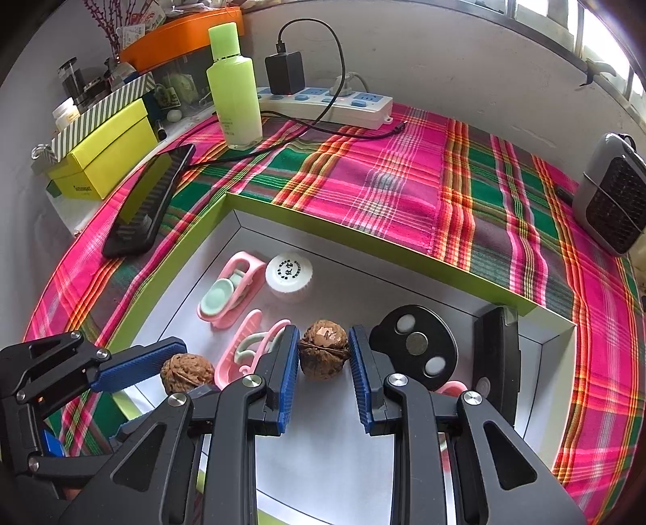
1. If a box is put right beside the black disc on its right-hand side in the picture, is it horizontally closer to the white cap at (x=289, y=277) than the black disc is?
No
2. Going by the picture, should the black bar be shifted right or left to make it less off-centre?
Left
3. If my eyes are on the white cap at (x=289, y=277) and I'm where the camera is, should I glance left or right to spot the black disc?
Right
